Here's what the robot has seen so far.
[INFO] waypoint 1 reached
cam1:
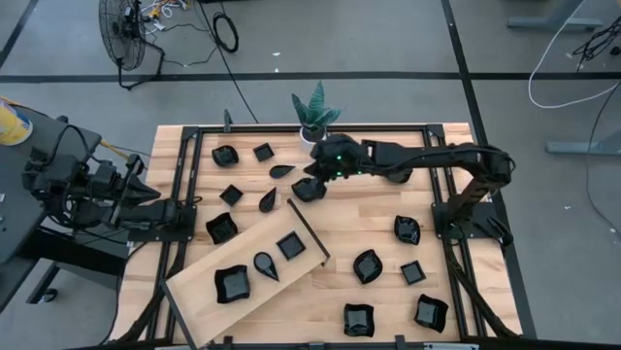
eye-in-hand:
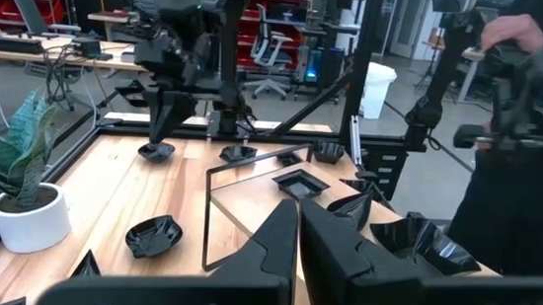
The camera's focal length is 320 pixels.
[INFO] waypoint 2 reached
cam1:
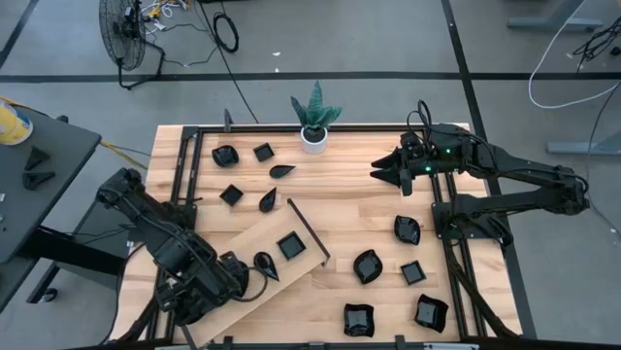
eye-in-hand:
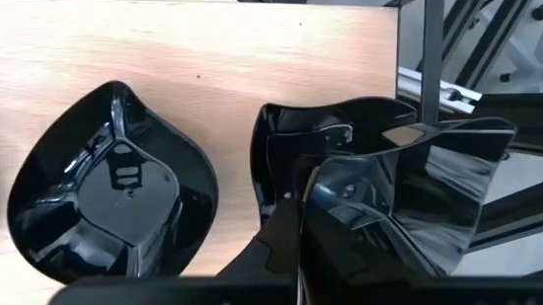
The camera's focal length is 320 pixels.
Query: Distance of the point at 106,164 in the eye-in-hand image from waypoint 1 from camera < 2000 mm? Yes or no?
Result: Yes
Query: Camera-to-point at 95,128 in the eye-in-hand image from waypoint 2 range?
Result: The camera is 139 mm from the point at 95,128 in the eye-in-hand image from waypoint 2.
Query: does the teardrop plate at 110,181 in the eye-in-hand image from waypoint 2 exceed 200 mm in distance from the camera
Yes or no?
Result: No
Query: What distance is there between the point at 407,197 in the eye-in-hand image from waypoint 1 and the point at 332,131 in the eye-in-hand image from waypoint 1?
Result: Around 1603 mm.
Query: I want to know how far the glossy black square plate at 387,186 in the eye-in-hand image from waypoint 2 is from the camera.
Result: About 131 mm.
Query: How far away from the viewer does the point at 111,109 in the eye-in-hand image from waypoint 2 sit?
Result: The point at 111,109 in the eye-in-hand image from waypoint 2 sits about 139 mm away.
